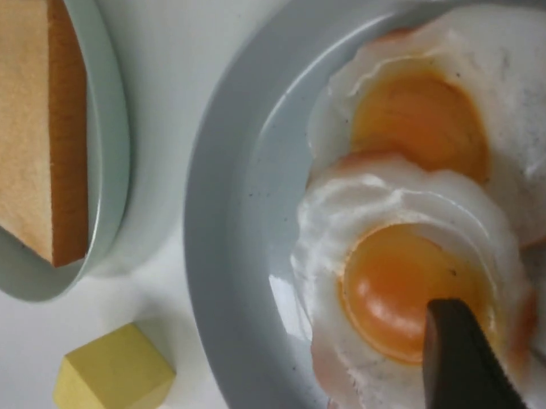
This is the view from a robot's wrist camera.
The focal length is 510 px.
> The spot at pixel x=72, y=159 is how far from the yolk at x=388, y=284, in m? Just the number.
0.161
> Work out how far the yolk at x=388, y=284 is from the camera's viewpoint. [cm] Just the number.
13.2
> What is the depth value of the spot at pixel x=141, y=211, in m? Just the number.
0.231
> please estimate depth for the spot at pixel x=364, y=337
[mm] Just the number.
145
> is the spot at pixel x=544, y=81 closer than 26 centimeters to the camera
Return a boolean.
true
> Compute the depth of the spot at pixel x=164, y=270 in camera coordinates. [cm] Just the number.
23.1
